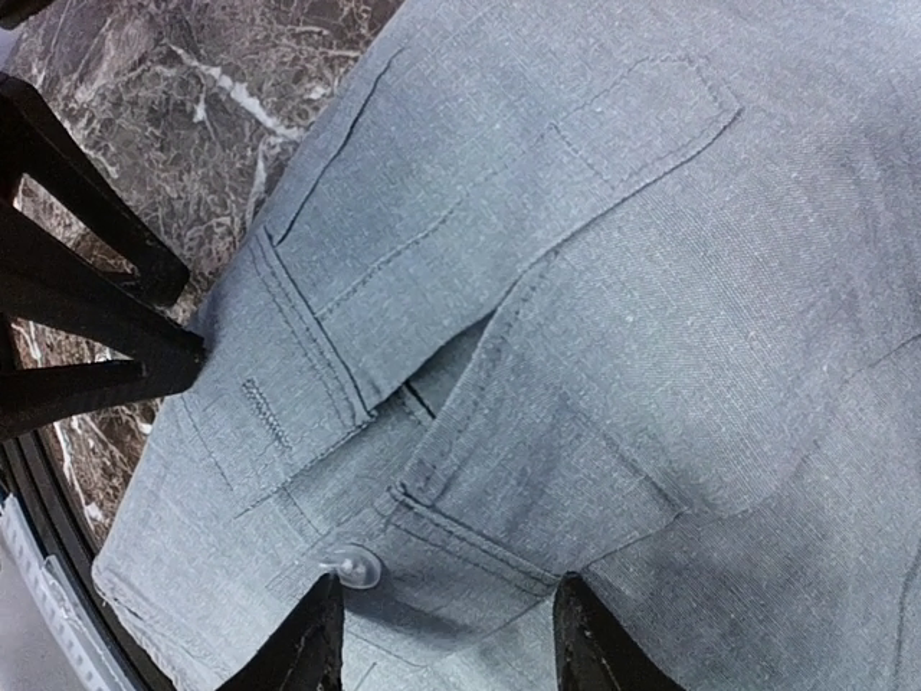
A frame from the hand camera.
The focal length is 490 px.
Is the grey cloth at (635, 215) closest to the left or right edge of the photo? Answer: Right.
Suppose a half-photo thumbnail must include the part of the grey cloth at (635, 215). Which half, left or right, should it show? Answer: Right.
